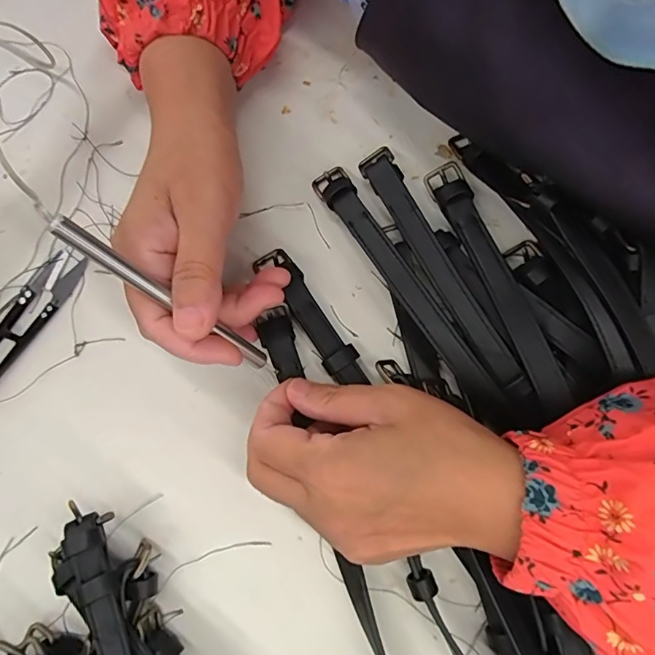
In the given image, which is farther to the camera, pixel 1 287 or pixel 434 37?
pixel 1 287

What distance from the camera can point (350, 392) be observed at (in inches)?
9.73

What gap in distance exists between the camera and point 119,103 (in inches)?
11.88

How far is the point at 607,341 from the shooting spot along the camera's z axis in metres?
0.253

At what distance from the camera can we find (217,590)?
0.895ft

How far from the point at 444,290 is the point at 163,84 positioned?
0.602 ft

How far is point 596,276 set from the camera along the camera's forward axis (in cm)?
25.1

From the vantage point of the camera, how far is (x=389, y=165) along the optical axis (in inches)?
11.29

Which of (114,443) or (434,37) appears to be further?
(114,443)

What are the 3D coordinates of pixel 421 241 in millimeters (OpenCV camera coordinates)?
(54, -49, 279)

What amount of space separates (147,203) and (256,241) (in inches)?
3.52

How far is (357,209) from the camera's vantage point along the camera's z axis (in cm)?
28.3

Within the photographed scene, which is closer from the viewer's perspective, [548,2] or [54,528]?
[548,2]

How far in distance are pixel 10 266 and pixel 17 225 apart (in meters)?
0.026

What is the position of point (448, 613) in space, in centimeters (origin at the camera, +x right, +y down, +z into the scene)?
(6.5, 15.5, 27.1)

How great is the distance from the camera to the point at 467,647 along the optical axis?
0.882 feet

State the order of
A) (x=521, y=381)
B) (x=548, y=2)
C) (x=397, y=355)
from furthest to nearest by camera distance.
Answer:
(x=397, y=355), (x=521, y=381), (x=548, y=2)

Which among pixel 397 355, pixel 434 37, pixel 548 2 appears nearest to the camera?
pixel 548 2

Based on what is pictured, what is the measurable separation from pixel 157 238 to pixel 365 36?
15.9 cm

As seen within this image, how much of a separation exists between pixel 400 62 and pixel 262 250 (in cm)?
12.9

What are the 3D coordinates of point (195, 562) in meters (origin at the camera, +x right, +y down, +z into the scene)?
(-0.074, 0.131, 0.274)

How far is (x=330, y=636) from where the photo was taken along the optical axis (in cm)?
26.9

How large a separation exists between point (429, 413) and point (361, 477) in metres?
0.045
